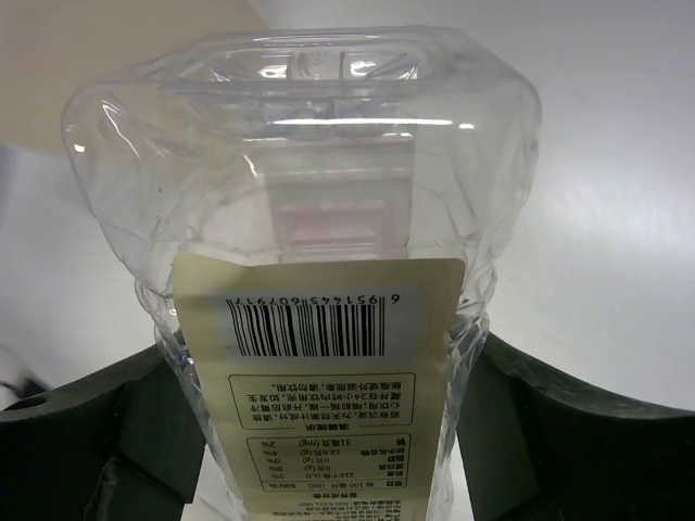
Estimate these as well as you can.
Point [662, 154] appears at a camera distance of 321 mm.
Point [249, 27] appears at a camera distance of 389 mm.
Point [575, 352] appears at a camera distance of 341 mm.
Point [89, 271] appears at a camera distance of 548 mm.
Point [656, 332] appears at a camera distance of 322 mm.
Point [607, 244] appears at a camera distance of 334 mm.
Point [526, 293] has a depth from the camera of 356 mm.
